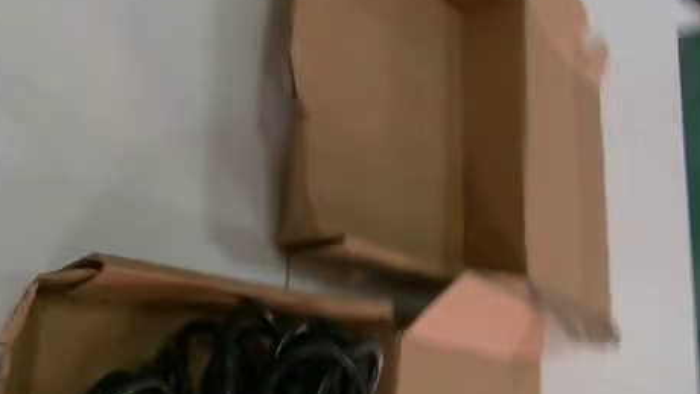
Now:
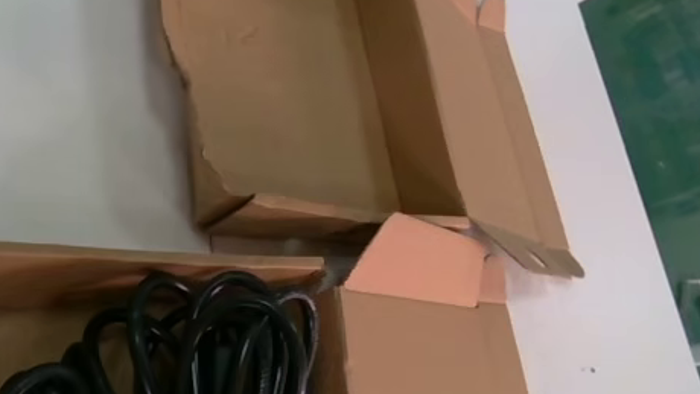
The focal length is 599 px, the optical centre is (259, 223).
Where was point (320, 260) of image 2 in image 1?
[389, 307]
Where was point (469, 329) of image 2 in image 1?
[502, 380]
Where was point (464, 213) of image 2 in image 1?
[524, 272]
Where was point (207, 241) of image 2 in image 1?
[285, 259]
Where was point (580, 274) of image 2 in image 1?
[616, 340]
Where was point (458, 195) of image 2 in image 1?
[523, 254]
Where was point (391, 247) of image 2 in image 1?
[454, 306]
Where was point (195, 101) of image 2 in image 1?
[305, 134]
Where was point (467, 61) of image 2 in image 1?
[559, 115]
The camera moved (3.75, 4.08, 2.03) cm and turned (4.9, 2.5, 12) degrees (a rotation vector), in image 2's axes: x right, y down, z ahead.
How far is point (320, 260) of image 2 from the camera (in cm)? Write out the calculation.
In image 1: (389, 307)
Lens distortion: small
Without the rotation = (389, 307) rotated by (-4.9, -2.5, -12) degrees = (384, 332)
Shift in y = 332 - 260 = 72 px
Pixels from centre = 332 - 223 = 109 px
Depth = (focal length * move down - pixels from centre * move ahead) / shift = (599 * 4.08 - 109 * 2.03) / 72 = (2443.92 - 221.27) / 72 = 2222.65 / 72 = 30.9 cm
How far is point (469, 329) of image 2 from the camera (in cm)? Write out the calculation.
In image 1: (502, 380)
Lens distortion: small
Without the rotation = (502, 380) rotated by (-4.9, -2.5, -12) degrees = (510, 380)
Shift in y = 380 - 329 = 51 px
Pixels from centre = 380 - 223 = 157 px
Depth = (focal length * move down - pixels from centre * move ahead) / shift = (599 * 4.08 - 157 * 2.03) / 51 = (2443.92 - 318.71) / 51 = 2125.21 / 51 = 41.7 cm
